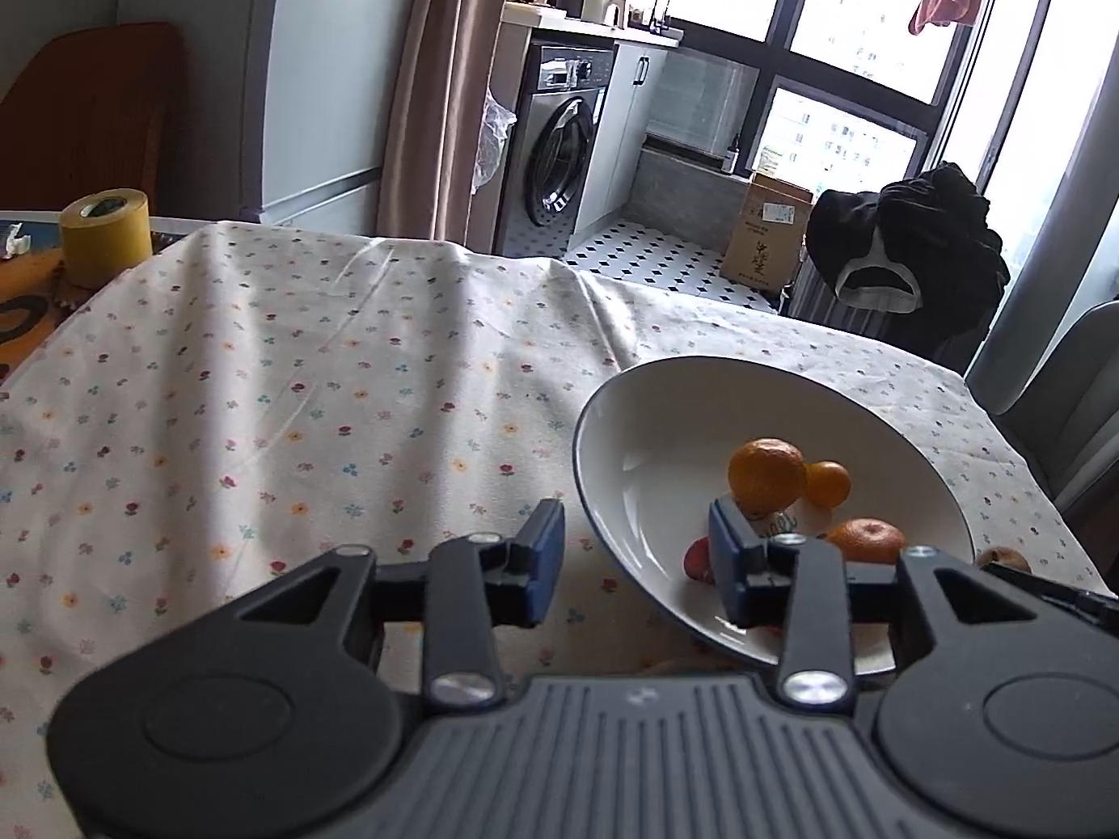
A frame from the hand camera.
**Sliding the flowered cloth at (267, 397) straight sideways out of the frame, which way is the shorter trip, left or right?**
left

**If this photo were flipped left-to-right, on which side would the flowered cloth at (267, 397) appear, left or right?**
right

